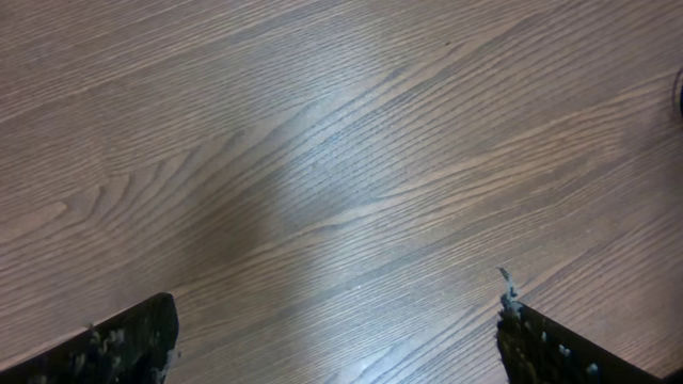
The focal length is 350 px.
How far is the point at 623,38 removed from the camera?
0.406 metres

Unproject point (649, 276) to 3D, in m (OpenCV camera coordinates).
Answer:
(0.387, 0.106, 0.433)

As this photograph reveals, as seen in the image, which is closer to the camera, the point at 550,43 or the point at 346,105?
the point at 346,105

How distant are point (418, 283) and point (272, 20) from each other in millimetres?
323

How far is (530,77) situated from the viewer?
394mm

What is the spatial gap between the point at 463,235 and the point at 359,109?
0.185m

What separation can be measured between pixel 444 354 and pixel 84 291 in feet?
1.288

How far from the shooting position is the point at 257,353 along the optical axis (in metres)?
0.373

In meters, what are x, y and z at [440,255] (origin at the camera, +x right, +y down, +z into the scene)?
(0.111, 0.072, 0.394)

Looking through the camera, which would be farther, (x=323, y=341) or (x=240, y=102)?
(x=323, y=341)

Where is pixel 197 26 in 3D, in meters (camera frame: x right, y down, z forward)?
(-0.145, -0.166, 0.344)

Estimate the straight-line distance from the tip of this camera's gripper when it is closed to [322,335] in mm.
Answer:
313

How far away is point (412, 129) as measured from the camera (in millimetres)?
380

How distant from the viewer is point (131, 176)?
0.344 m

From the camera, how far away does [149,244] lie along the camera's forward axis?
351 mm

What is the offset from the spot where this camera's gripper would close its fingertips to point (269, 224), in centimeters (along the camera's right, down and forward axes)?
(-7.6, 0.0, 27.0)

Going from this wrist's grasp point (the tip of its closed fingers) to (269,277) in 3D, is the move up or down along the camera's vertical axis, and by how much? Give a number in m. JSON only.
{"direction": "down", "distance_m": 0.057}

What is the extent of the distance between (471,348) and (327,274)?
19.5cm

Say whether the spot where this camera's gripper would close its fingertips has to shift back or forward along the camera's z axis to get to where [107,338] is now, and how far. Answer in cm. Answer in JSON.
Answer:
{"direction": "back", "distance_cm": 2.8}

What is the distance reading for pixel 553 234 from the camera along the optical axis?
0.411m

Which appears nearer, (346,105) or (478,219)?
(346,105)

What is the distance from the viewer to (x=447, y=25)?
37.7 cm

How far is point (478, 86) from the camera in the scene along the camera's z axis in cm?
38.6

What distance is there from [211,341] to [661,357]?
55.6 centimetres

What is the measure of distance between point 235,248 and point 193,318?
0.086m
